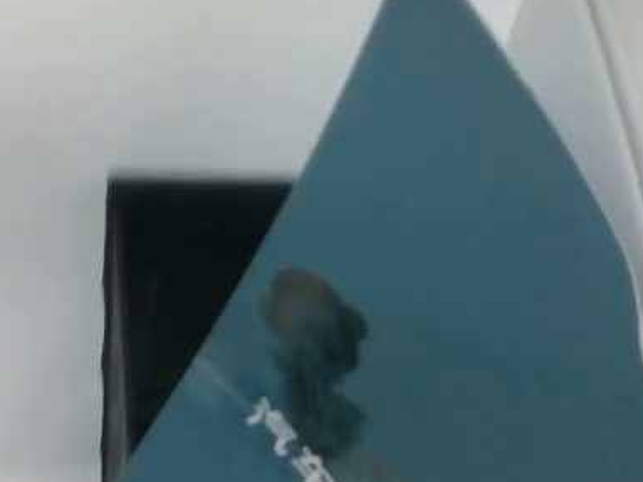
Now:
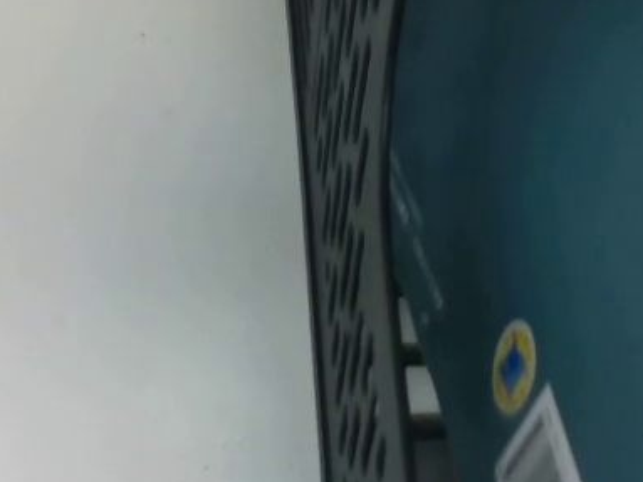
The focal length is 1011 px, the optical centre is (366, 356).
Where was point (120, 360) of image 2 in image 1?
out of view
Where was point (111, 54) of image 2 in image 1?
out of view
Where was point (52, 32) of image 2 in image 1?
out of view
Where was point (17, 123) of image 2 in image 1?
out of view
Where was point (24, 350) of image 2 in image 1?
out of view
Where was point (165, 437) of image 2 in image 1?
out of view
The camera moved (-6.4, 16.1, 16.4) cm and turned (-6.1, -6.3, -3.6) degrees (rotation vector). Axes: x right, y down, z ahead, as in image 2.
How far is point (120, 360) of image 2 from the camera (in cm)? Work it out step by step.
Match in image 1: out of view, so can't triangulate
Depth by eye ≈ 33.4 cm
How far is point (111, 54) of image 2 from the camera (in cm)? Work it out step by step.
Match in image 1: out of view, so can't triangulate
Depth by eye ≈ 39.0 cm
